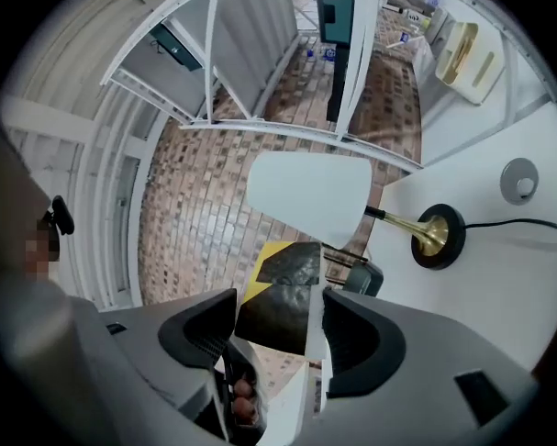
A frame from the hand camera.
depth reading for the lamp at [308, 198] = 19.9 centimetres
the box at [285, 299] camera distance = 9.8 centimetres
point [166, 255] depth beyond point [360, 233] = 33.6 centimetres
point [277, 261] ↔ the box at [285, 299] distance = 3.3 centimetres
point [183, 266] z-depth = 89.7 centimetres
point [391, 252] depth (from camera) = 38.6 centimetres
